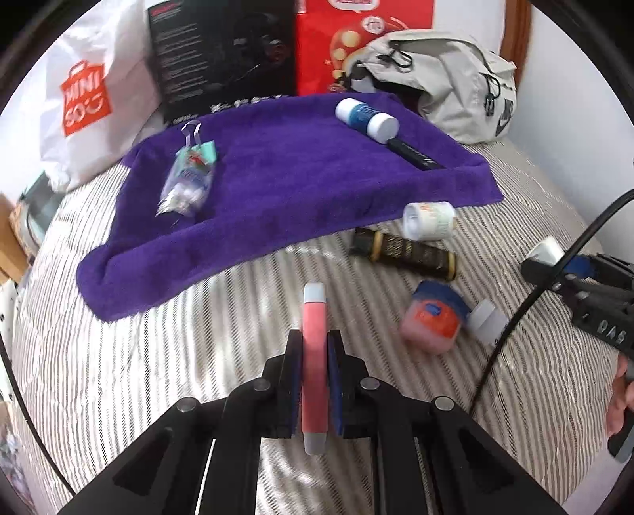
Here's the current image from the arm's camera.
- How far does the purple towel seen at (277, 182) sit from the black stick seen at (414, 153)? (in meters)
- 0.145 meters.
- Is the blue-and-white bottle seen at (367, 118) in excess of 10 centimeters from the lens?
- Yes.
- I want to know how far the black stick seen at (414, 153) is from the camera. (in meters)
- 0.215 meters.
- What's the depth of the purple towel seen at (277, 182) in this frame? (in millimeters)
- 197 millimeters.
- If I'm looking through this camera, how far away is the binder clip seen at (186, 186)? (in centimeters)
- 15.4 centimeters.
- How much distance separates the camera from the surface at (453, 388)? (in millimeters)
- 112 millimeters.
